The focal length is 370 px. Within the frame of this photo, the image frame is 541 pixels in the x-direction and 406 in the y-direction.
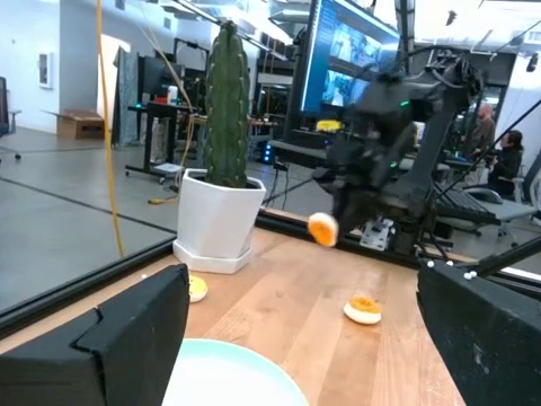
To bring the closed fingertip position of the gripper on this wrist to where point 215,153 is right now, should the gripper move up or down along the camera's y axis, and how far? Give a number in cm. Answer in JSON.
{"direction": "up", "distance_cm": 9.7}

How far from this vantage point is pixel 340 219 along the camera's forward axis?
0.514 meters

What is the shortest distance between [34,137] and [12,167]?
169.1 cm

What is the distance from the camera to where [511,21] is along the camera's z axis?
4.539m

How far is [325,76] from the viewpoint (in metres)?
1.302

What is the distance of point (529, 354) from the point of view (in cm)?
6.6

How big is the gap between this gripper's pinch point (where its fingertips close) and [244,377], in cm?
27.4

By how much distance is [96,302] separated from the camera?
0.440 m

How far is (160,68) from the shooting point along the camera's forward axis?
446.7 centimetres

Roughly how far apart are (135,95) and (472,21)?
4.314 m

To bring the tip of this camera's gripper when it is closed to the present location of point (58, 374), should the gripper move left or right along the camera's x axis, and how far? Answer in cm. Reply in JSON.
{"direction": "left", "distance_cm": 3.9}

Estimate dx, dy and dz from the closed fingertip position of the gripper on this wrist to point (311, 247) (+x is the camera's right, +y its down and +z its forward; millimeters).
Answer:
(74, 71, 635)

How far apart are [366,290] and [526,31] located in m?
5.394

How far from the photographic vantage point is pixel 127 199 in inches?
140.06

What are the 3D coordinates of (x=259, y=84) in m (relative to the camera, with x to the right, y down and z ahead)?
(-0.146, -1.581, 4.873)

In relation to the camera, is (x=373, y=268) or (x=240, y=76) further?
(x=373, y=268)

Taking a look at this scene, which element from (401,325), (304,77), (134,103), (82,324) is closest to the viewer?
(82,324)

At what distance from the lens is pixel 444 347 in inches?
3.61

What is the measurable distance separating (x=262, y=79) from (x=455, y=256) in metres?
4.617

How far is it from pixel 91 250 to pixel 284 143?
1715 millimetres

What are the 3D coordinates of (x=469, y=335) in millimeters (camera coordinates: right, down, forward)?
(45, 30, 82)

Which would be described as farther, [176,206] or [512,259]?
[176,206]

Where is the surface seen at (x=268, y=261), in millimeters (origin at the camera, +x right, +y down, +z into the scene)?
(-4, 103, 645)

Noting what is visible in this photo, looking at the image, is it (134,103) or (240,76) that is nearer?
(240,76)

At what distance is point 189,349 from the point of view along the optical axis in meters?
0.362

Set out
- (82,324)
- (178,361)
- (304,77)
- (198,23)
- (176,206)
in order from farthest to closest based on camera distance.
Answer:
(198,23), (176,206), (304,77), (178,361), (82,324)

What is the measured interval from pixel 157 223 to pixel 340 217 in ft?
8.870
